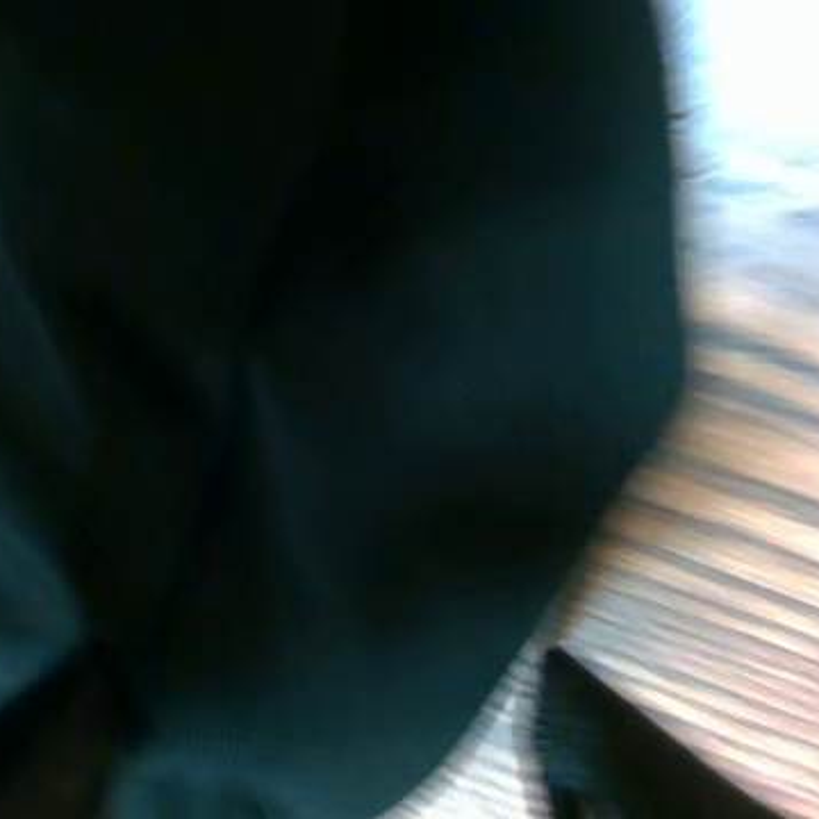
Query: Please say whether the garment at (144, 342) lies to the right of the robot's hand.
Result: no
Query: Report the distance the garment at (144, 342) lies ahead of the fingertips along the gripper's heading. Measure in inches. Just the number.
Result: 0.3
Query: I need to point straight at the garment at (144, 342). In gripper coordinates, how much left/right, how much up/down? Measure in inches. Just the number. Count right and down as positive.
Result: (-0.8, -1.7)
